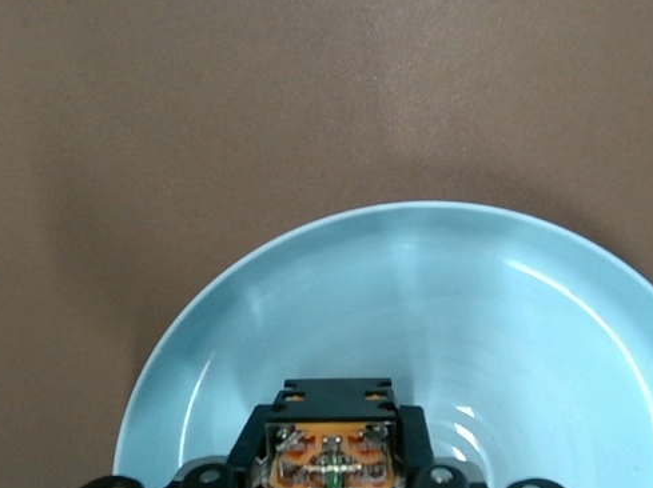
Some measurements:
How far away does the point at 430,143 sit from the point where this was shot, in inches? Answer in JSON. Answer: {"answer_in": 6.1}
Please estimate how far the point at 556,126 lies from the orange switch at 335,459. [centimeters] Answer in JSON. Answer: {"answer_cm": 11.4}
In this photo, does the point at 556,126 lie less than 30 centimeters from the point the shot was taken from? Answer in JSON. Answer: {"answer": true}
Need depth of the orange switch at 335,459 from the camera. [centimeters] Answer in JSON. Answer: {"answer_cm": 13.2}
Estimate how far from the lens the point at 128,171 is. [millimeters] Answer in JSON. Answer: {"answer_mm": 165}
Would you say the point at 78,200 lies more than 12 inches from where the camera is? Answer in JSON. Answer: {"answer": false}
